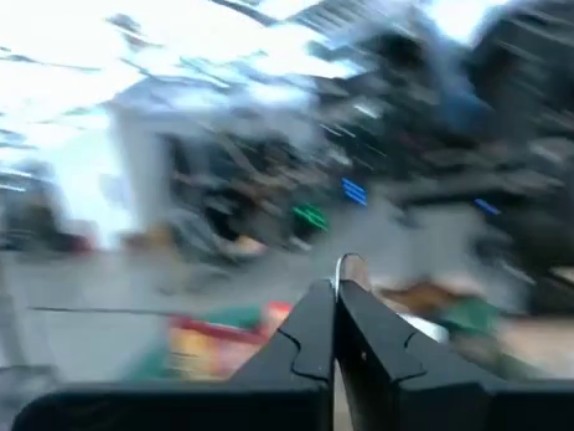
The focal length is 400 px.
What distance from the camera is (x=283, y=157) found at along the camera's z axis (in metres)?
4.574

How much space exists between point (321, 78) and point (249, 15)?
3.443 ft

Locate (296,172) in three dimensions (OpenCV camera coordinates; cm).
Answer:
(11.4, -49.1, 458.9)

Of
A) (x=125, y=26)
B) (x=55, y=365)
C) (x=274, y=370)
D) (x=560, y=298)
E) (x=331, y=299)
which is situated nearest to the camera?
(x=274, y=370)

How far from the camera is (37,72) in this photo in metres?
4.181

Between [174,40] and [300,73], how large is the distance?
56.06 inches

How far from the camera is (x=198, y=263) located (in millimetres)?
4506

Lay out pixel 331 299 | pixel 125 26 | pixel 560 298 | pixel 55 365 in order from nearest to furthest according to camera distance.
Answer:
pixel 331 299 → pixel 560 298 → pixel 55 365 → pixel 125 26

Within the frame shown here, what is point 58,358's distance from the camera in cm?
295.3

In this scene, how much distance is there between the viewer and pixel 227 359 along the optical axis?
0.374m

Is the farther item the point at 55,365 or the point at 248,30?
the point at 248,30

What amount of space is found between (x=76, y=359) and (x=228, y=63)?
3269 millimetres

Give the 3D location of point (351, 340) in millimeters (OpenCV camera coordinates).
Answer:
(13, 26, 82)

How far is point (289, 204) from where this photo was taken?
4.580 m

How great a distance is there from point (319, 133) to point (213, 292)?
212.3 cm

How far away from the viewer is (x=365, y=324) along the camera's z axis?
0.077 m

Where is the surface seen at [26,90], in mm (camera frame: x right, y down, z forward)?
(-2678, -1288, 4162)

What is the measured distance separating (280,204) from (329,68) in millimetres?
1618

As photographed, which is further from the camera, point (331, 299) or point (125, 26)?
point (125, 26)

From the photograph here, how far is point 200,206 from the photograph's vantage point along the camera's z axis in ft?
14.871

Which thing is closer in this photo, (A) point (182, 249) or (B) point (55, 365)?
(B) point (55, 365)

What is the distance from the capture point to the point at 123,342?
118.99 inches

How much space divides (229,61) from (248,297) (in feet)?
8.634
